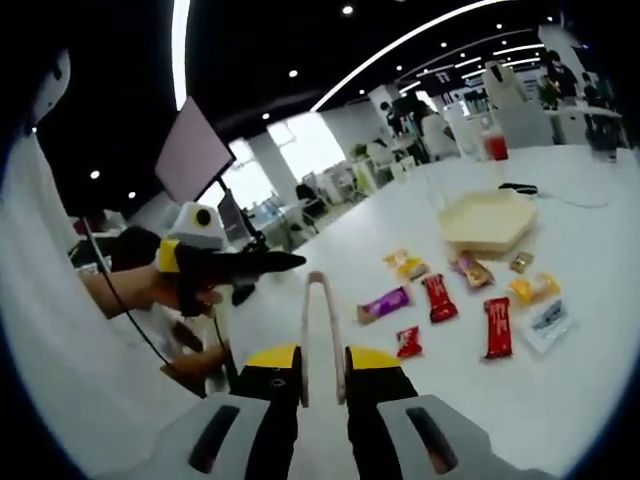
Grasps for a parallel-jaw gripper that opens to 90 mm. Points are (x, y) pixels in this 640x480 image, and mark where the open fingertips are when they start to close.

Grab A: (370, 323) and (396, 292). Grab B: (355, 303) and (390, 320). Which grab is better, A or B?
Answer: B

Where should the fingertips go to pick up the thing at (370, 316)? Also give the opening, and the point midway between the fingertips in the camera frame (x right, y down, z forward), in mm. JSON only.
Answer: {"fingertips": [[378, 295], [390, 321]], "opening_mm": 69, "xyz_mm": [91, 90, 304]}

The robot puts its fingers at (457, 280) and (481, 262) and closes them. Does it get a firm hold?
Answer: Yes

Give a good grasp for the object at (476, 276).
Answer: [[458, 279], [482, 263]]

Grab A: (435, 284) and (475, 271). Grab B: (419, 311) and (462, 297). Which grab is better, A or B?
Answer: B

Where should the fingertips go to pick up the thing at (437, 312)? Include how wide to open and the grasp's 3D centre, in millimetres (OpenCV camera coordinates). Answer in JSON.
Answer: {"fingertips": [[422, 301], [454, 291]], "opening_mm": 49, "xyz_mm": [161, 68, 262]}

